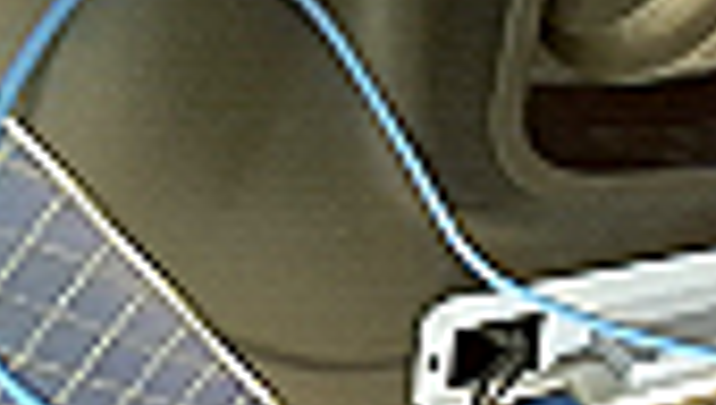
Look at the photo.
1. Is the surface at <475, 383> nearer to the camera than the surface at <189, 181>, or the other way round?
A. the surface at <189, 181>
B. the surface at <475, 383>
A
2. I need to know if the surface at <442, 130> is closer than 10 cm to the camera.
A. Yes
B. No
B
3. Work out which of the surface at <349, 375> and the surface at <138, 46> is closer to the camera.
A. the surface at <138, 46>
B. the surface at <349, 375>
A
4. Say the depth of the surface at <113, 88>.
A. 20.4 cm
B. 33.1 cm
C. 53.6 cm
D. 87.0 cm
A
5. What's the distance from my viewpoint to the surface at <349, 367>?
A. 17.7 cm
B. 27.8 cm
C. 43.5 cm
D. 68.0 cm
B
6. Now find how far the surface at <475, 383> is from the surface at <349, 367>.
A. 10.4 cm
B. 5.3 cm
B
